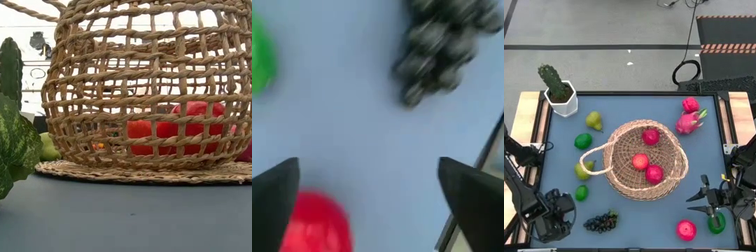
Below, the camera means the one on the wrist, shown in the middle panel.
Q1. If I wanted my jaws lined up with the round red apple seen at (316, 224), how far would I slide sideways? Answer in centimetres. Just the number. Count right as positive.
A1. -3

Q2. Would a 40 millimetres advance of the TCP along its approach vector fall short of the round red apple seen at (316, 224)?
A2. no

